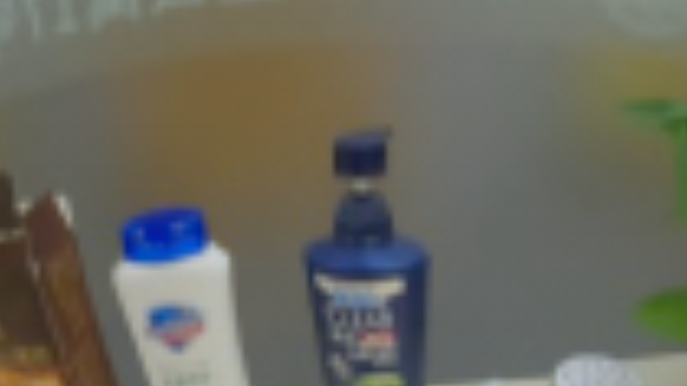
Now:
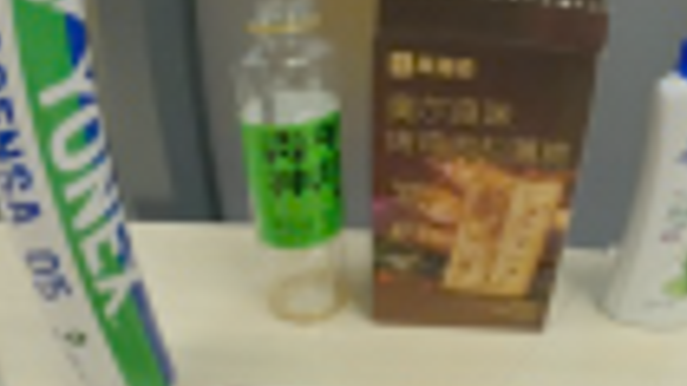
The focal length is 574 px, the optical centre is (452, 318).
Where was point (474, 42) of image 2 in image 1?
out of view
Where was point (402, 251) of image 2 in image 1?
out of view
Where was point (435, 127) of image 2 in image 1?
out of view
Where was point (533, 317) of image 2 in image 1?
out of view
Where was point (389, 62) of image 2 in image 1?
out of view
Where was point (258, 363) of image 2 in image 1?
out of view
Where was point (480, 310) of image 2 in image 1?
out of view
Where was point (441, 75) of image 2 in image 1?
out of view
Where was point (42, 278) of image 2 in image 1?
out of view
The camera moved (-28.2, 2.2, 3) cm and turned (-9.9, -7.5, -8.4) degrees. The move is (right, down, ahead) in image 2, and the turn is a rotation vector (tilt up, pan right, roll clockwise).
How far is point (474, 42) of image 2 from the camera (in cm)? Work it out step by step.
In image 1: out of view, so can't triangulate
Depth by eye ≈ 26.2 cm
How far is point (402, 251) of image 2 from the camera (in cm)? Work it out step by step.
In image 1: out of view, so can't triangulate
Depth by eye ≈ 34.9 cm
